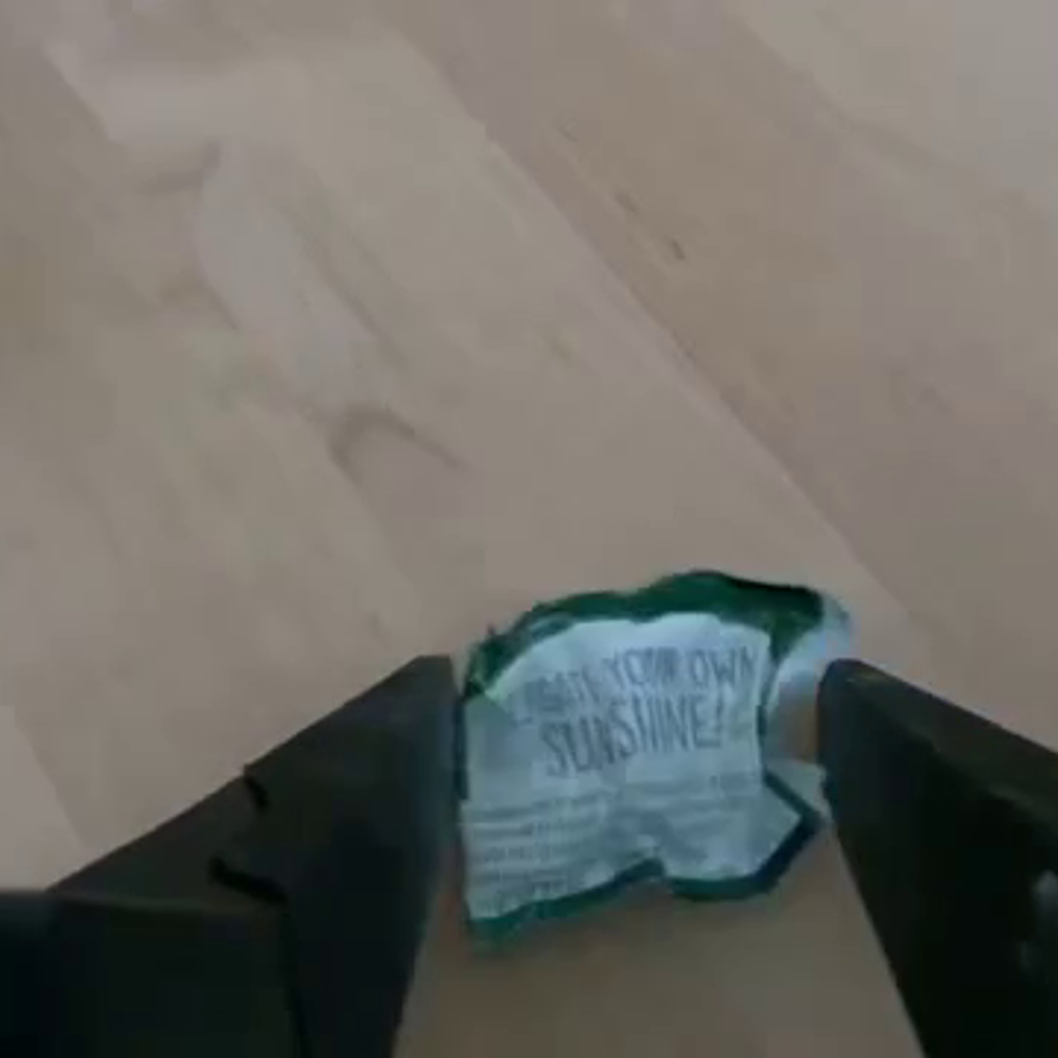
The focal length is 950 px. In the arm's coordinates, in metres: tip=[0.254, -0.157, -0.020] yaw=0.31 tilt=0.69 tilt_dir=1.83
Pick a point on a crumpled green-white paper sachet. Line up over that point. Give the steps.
Crumpled green-white paper sachet: pixel (639, 747)
Going straight down, the gripper lands at: (627, 695)
Error right in the picture ≈ -0.001 m
Error up in the picture ≈ -0.007 m
Picture right, in the arm's axes = (cos(yaw), sin(yaw)) = (cos(0.31), sin(0.31)) = (0.952, 0.305)
Picture up, in the arm's axes = (-sin(yaw), cos(yaw)) = (-0.305, 0.952)
Move = error right × picture right + error up × picture up = -0.001 × (0.952, 0.305) + (-0.007) × (-0.305, 0.952) = (0.001, -0.007) m
New position = tip + move = (0.254, -0.157) + (0.001, -0.007) = (0.255, -0.164) m
Distance to move = √(0.001² + (-0.007)²) = 0.007 m
Lined up to begin with (within 0.02 m)? 0.007 < 0.02, so yes
